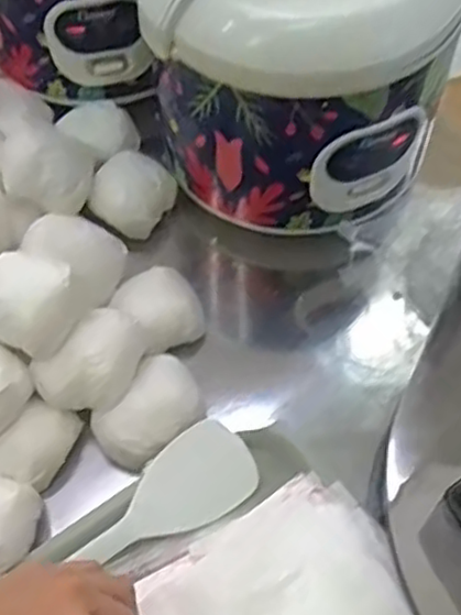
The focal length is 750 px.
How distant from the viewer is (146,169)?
27.52 inches

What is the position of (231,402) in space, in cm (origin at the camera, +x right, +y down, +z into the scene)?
(0.1, 9.6, 75.3)

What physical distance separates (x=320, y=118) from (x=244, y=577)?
1.101ft

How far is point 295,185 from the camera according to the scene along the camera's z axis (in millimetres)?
622

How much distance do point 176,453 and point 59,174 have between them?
0.889 ft

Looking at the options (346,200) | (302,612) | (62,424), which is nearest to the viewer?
(302,612)

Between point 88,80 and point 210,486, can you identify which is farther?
point 88,80

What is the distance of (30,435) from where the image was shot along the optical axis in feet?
1.867

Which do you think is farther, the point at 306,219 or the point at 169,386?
the point at 306,219

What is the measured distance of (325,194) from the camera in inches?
24.72

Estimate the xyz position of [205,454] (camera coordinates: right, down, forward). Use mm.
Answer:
(-20, 114, 573)

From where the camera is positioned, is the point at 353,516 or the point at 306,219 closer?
the point at 353,516

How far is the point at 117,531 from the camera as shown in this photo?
1.779 feet

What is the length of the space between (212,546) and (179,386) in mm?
120

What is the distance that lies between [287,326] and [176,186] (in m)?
0.192

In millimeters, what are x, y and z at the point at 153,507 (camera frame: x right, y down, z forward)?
(-58, 151, 556)

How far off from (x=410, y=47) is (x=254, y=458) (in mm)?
319

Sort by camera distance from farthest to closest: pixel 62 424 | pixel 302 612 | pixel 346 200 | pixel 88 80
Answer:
pixel 88 80, pixel 346 200, pixel 62 424, pixel 302 612

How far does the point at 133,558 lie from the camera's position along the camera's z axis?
1.769 feet

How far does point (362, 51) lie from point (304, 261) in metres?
0.233

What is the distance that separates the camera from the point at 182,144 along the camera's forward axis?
0.638 m

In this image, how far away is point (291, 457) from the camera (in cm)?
57.5

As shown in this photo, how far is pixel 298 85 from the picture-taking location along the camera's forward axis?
0.533 m
